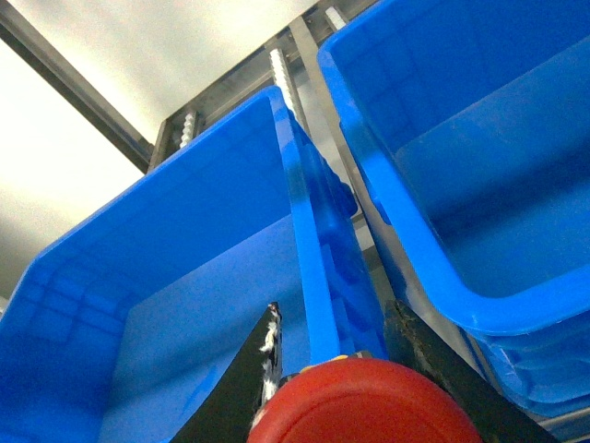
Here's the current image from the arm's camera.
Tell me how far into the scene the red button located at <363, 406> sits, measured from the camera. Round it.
I'd say 6 centimetres.
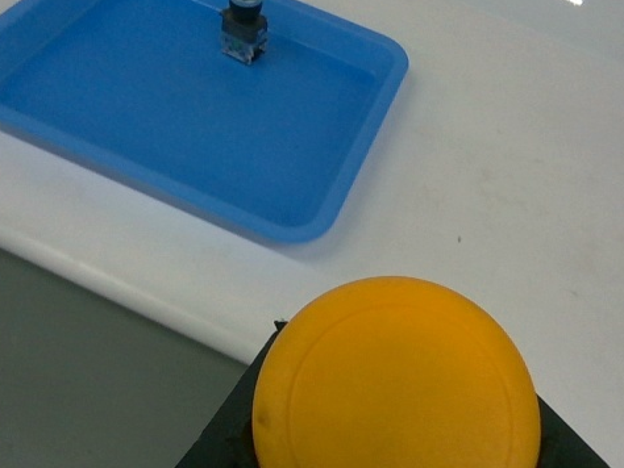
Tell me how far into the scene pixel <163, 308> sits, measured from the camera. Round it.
I'd say 35 centimetres.
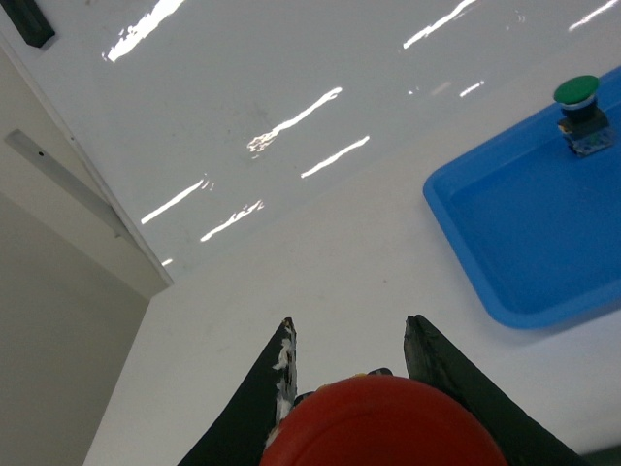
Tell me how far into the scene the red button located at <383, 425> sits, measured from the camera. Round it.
I'd say 6 centimetres.
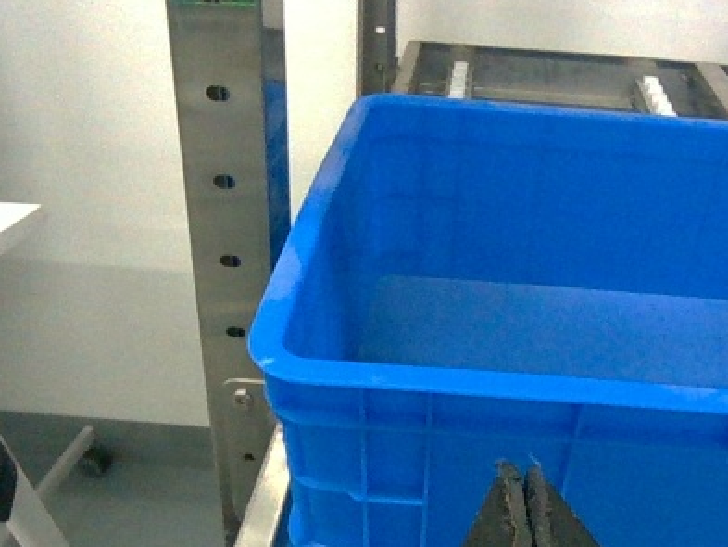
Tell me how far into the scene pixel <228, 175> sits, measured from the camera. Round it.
I'd say 43 centimetres.
